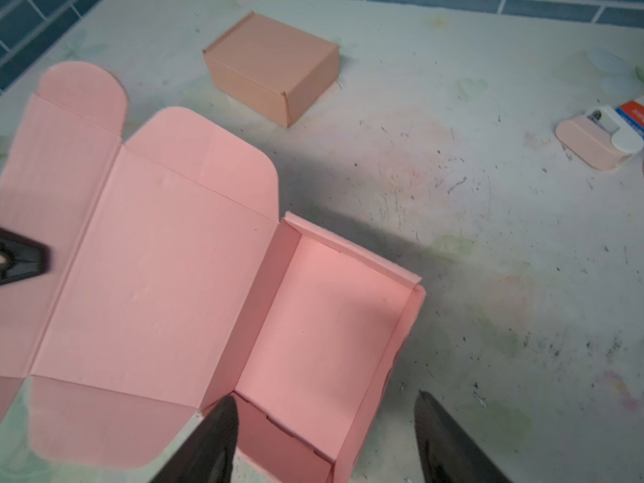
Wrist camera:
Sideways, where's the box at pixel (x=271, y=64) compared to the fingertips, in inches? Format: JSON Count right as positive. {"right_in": -2.3}
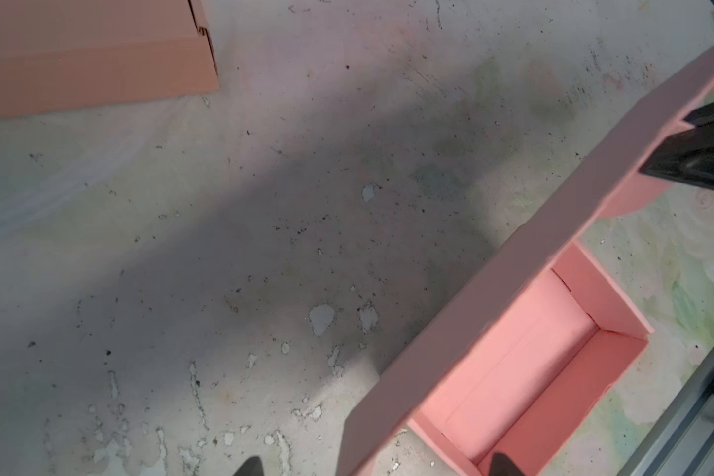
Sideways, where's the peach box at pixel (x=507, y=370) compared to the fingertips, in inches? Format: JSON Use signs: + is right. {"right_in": 4.3}
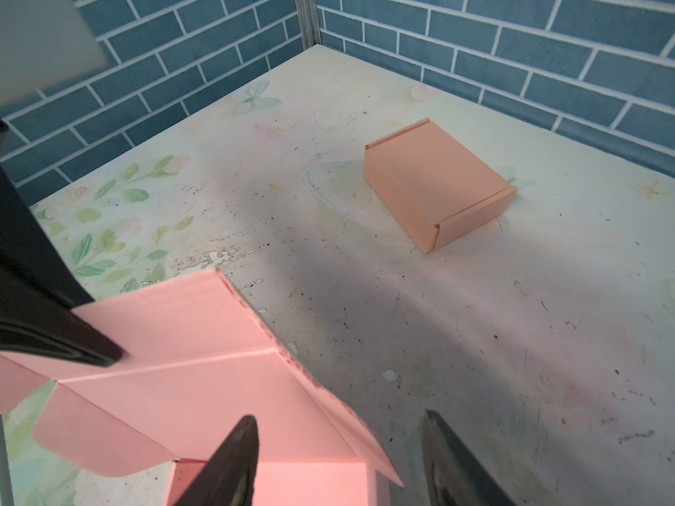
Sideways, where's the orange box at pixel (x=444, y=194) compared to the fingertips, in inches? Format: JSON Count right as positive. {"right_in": 4.9}
